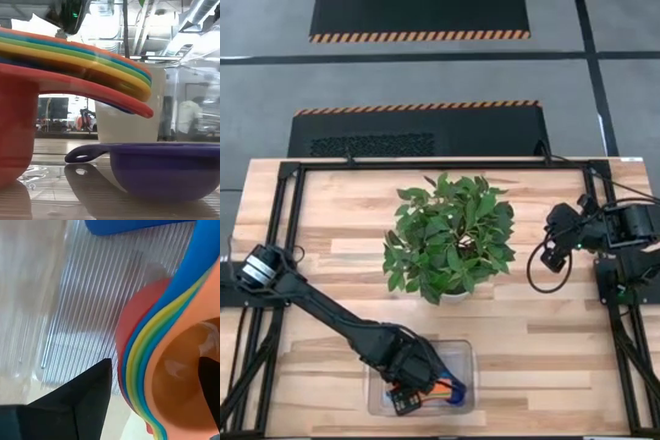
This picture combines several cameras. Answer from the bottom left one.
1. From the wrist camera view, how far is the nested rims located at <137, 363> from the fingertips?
3.0 cm
